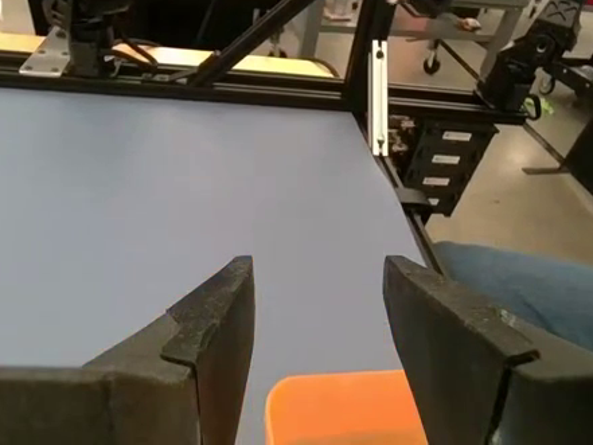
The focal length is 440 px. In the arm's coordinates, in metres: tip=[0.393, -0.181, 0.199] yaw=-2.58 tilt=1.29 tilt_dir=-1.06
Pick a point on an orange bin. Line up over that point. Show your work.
Orange bin: pixel (339, 409)
Where the gripper would land: below the picture
Gap right in the picture ≈ 0.051 m
Gap up in the picture ≈ 0.059 m
Picture right, in the arm's axes = (cos(yaw), sin(yaw)) = (cos(-2.58), sin(-2.58)) = (-0.846, -0.533)
Picture up, in the arm's axes = (-sin(yaw), cos(yaw)) = (0.533, -0.846)
Move = gap right × picture right + gap up × picture up = 0.051 × (-0.846, -0.533) + 0.059 × (0.533, -0.846) = (-0.012, -0.077) m
New position = tip + move = (0.393, -0.181) + (-0.012, -0.077) = (0.381, -0.258) m
Distance to move = √((-0.012)² + (-0.077)²) = 0.078 m
Lined up to begin with (within 0.02 m)? 0.078 ≥ 0.02, so no
